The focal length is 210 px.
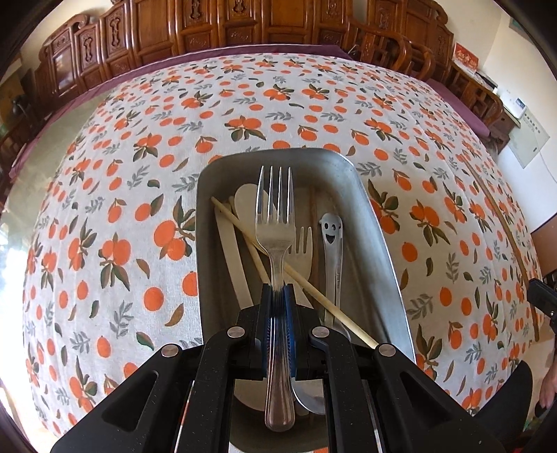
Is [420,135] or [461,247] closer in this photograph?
[461,247]

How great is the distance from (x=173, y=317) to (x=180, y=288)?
0.084ft

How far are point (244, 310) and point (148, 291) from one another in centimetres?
11.8

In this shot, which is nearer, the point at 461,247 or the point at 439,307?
the point at 439,307

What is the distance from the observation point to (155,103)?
29.0 cm

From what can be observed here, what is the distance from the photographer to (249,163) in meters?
0.167

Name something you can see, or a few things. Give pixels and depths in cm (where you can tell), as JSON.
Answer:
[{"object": "grey metal tray", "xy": [379, 244], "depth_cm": 13.5}, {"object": "brown chopstick", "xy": [508, 237]}, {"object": "steel fork", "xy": [275, 223], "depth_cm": 14.7}, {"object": "pale chopstick", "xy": [296, 275], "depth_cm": 14.8}]

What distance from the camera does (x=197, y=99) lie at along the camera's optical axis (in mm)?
287

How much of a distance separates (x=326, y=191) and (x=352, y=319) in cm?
12.0

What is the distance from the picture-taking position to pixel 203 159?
22.5cm

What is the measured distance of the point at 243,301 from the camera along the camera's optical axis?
0.478 ft

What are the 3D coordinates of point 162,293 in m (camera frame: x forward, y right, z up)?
(0.161, -0.100, -0.048)

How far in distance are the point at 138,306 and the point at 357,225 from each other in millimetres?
202

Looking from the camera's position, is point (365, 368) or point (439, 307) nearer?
point (365, 368)

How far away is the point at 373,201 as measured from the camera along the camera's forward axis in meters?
0.212

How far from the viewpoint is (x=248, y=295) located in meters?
0.147

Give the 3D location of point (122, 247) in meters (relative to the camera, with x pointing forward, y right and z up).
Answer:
(0.175, -0.158, -0.011)

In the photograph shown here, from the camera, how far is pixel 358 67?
0.411 meters
